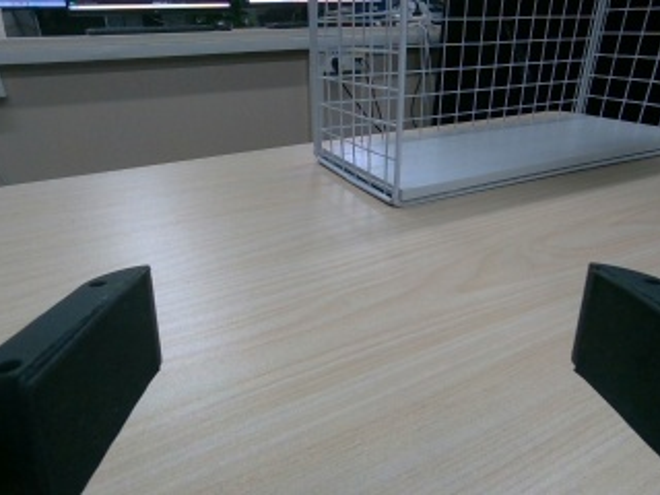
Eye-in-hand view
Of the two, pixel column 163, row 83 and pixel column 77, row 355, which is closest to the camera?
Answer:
pixel column 77, row 355
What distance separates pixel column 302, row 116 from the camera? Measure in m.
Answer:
roughly 1.712 m
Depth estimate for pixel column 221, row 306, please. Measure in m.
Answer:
roughly 0.241 m
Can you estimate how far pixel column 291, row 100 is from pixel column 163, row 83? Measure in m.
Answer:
roughly 0.451 m
